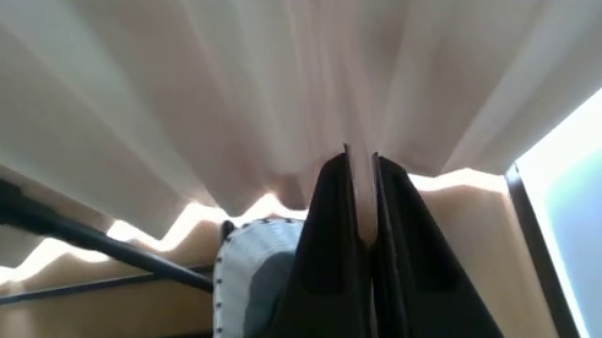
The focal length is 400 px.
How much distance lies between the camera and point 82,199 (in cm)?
85.3

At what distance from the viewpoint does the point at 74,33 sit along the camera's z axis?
473 mm

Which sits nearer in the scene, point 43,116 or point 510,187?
point 43,116

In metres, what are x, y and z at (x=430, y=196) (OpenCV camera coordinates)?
(0.367, 0.078, 1.098)

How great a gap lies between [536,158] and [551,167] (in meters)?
0.053

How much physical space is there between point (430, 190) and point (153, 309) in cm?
79.1

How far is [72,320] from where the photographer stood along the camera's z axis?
3.268ft

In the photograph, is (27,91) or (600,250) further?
(600,250)

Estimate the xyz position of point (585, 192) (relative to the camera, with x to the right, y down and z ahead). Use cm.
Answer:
(62.6, 5.2, 82.4)

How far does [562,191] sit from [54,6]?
1.013 meters

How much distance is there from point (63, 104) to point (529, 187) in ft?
3.397

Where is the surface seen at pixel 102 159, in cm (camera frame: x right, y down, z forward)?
(-35.4, -1.6, 73.9)

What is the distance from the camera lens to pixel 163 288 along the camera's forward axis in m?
1.013

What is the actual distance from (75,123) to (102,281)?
550mm

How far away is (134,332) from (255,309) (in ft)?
1.590

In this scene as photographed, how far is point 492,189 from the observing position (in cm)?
108.0

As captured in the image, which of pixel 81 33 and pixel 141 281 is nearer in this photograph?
pixel 81 33

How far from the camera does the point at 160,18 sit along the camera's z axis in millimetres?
468

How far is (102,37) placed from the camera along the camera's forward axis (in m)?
0.486

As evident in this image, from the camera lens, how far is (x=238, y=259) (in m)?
0.678

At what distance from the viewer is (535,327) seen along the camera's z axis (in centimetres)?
97.4
